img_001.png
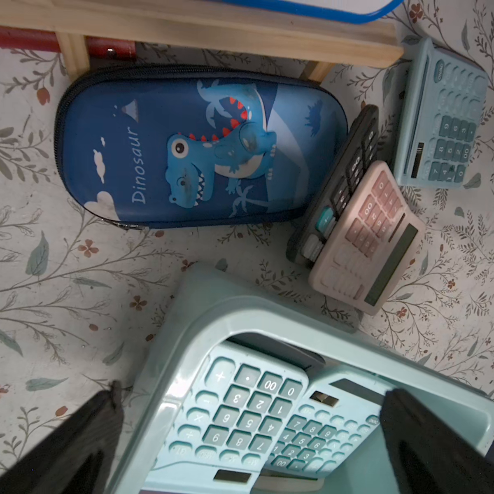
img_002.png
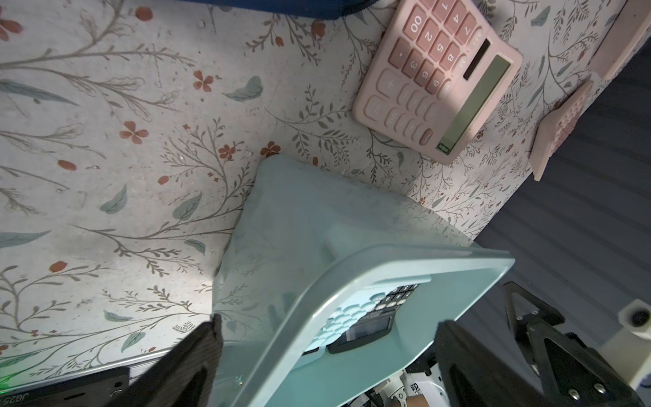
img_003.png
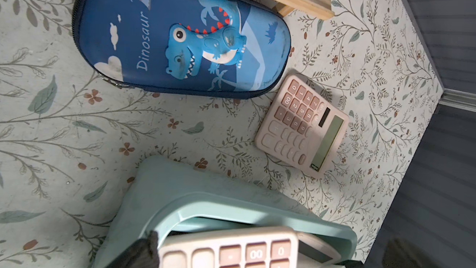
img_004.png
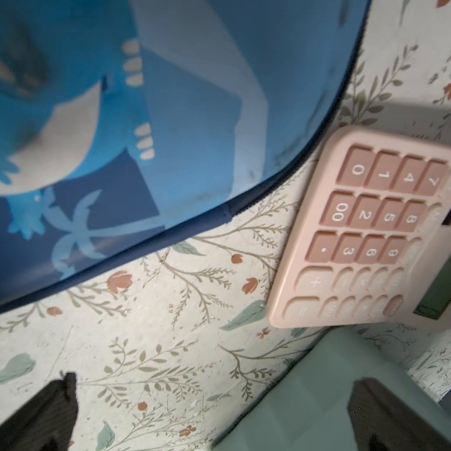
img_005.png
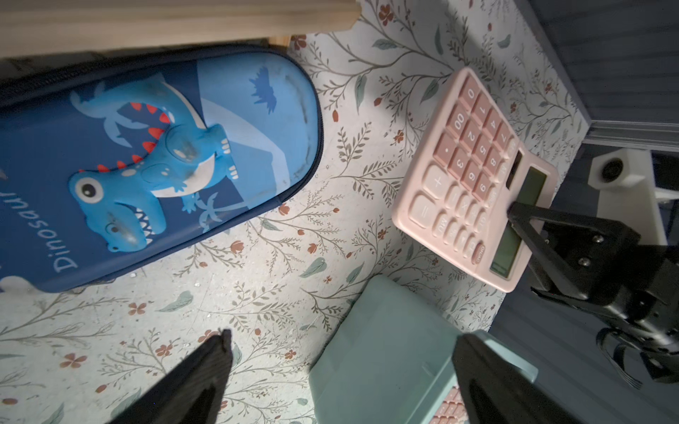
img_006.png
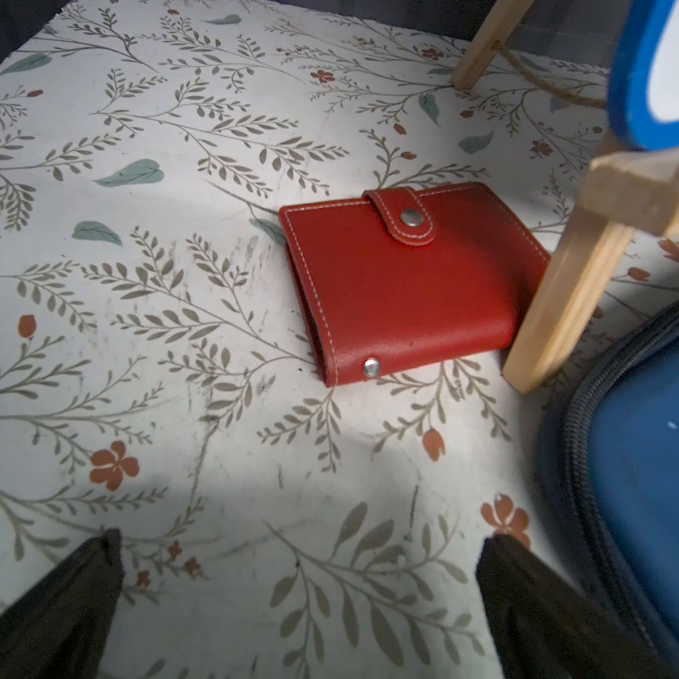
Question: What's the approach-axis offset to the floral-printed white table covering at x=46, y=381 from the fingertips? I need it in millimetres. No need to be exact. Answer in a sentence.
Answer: That'd be 47 mm.

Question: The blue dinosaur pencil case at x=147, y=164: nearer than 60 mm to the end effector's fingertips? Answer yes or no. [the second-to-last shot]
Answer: no

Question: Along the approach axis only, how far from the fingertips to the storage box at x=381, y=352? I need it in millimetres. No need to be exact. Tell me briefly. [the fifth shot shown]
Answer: Roughly 97 mm ahead of the tips.

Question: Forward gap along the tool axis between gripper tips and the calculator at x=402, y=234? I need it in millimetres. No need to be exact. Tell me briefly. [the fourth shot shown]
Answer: About 83 mm along the axis.

